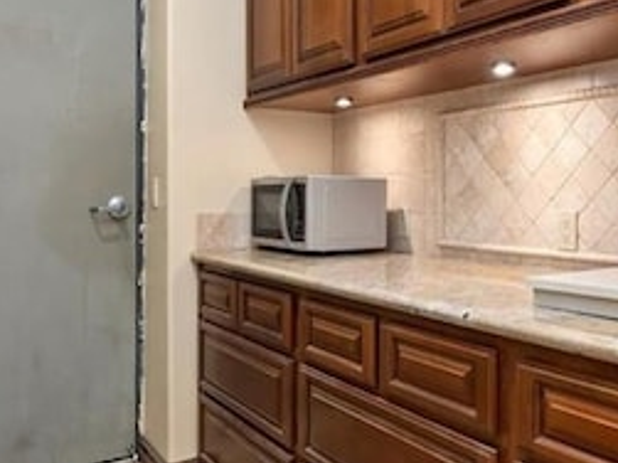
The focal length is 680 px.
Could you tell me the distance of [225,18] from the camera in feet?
9.34

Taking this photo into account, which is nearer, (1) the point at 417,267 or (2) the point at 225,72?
(1) the point at 417,267

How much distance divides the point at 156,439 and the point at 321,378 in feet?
4.16

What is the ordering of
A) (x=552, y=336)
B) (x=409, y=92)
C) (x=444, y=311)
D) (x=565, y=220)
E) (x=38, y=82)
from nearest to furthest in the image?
(x=552, y=336) → (x=444, y=311) → (x=565, y=220) → (x=409, y=92) → (x=38, y=82)

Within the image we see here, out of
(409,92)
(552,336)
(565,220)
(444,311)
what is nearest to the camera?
(552,336)

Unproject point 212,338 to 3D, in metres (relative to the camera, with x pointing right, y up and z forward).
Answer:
(-0.33, -0.39, 2.65)

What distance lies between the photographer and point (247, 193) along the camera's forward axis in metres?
2.93

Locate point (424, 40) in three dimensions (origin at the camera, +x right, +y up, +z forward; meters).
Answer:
(0.32, 0.52, 1.81)

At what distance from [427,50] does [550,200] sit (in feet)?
1.90

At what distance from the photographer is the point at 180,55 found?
2.77 metres

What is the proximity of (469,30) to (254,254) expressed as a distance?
1.31 meters

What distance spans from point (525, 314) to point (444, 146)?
1.22 meters

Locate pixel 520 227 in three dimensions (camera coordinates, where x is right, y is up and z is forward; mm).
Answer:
(670, 12, 2052)

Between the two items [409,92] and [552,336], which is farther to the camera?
[409,92]

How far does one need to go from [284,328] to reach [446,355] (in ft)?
2.55

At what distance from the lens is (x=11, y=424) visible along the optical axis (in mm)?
2877

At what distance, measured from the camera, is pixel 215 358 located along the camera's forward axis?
104 inches

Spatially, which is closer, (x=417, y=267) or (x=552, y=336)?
(x=552, y=336)

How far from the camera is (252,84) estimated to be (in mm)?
2838

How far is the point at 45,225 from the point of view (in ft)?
9.50

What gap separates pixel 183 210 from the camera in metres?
2.79

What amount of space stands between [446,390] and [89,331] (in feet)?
6.43

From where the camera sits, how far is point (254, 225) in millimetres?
2818
